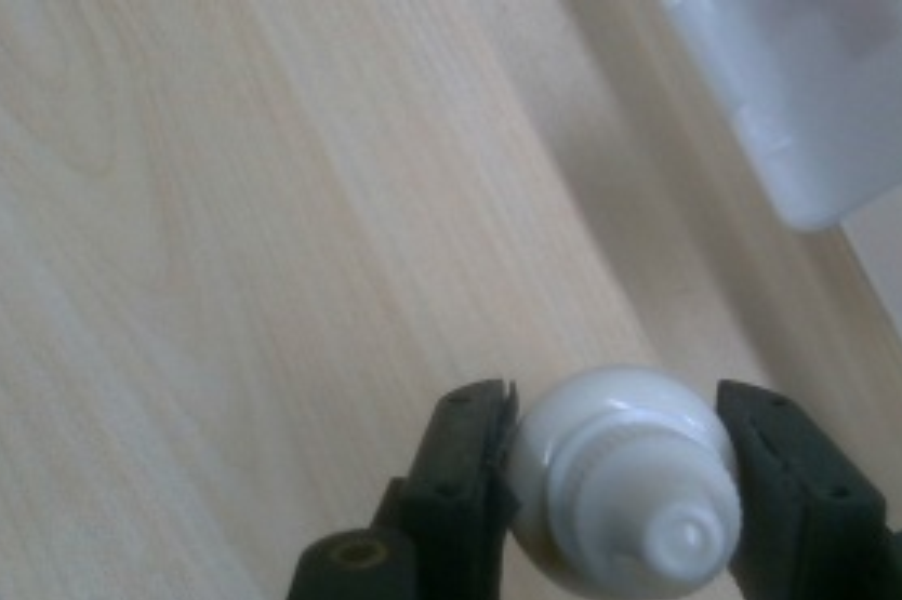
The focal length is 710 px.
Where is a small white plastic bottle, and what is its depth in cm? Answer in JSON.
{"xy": [618, 462], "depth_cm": 7.8}
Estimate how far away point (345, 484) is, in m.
0.163
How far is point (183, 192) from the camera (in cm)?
16.1
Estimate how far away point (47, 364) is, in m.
0.157
